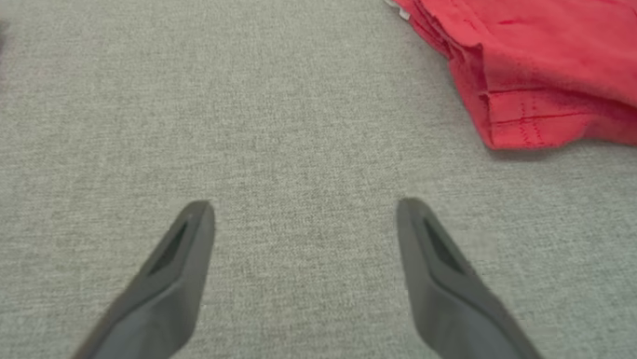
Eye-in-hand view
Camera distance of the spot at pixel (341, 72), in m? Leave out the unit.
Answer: 0.229
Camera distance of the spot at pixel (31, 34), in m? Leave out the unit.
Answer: 0.247
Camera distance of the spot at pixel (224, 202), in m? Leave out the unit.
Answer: 0.171
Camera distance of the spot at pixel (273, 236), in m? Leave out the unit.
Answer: 0.162
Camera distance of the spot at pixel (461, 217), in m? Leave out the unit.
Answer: 0.172
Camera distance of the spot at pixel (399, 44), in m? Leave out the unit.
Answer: 0.249
